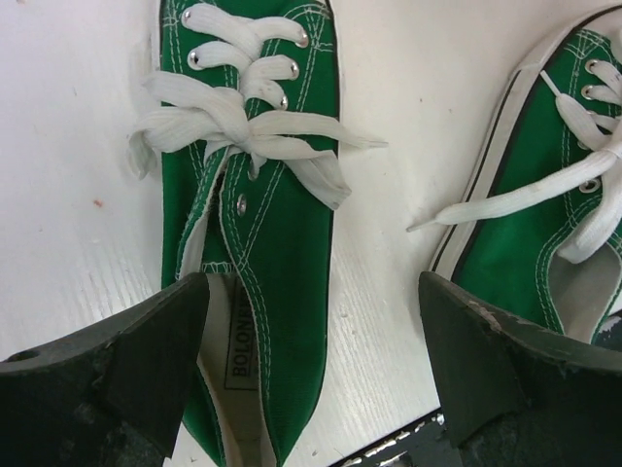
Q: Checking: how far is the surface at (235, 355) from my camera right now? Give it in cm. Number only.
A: 14.6
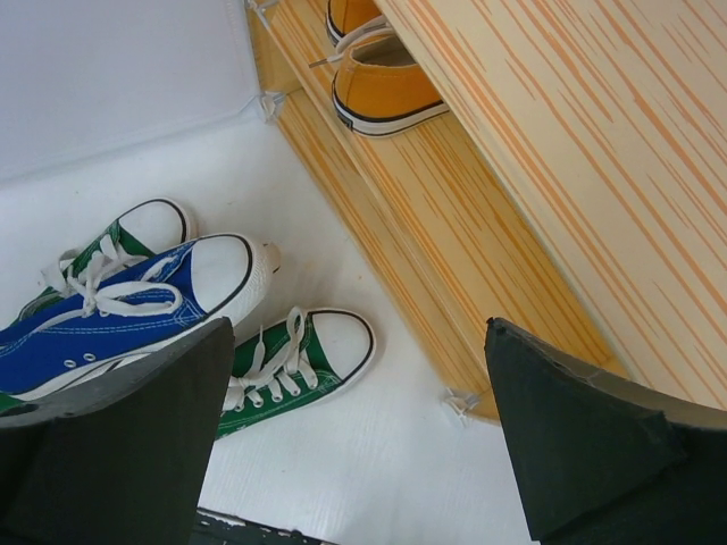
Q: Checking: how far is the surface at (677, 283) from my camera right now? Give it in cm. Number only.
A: 17.8
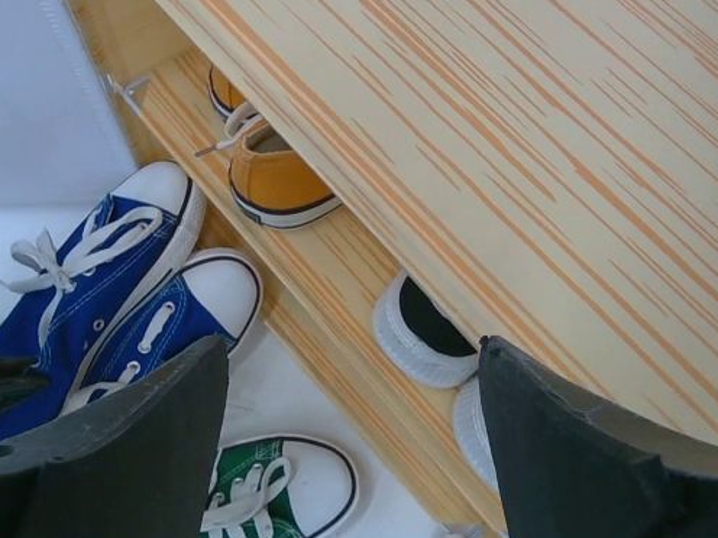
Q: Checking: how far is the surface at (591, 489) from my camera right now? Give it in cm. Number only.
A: 7.8
